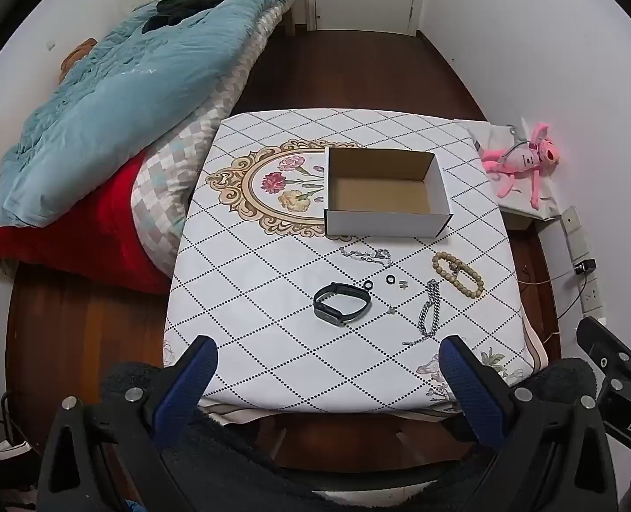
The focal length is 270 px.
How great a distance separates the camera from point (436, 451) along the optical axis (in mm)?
595

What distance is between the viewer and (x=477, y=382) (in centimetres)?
7.2

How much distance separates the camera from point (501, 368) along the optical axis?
30.8cm

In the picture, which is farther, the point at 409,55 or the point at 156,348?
the point at 409,55

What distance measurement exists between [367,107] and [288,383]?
1289mm

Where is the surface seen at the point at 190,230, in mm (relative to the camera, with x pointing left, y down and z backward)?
(213, -44, -423)

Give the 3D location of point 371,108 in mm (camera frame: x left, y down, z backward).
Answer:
(-274, -740, -1182)

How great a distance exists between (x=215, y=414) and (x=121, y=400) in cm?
33.8

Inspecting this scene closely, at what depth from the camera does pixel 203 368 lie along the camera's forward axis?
9.2 cm

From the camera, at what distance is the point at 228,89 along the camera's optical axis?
0.61 meters

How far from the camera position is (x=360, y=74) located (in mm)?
1321

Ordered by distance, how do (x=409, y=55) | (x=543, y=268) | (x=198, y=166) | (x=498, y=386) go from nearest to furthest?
(x=498, y=386)
(x=198, y=166)
(x=543, y=268)
(x=409, y=55)

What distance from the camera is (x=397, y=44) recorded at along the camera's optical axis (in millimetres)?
1547

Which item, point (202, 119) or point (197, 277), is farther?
point (202, 119)

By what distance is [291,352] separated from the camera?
0.34m

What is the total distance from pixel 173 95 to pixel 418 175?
0.52 m

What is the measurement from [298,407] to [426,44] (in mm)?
2443

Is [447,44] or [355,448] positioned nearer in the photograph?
[355,448]

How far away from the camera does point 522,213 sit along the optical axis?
2.269ft

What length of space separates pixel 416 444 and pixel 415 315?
56.4 cm

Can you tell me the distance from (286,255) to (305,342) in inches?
5.13

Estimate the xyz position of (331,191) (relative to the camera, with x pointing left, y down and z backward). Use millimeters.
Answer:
(-26, -108, -438)

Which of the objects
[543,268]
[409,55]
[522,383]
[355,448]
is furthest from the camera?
[409,55]
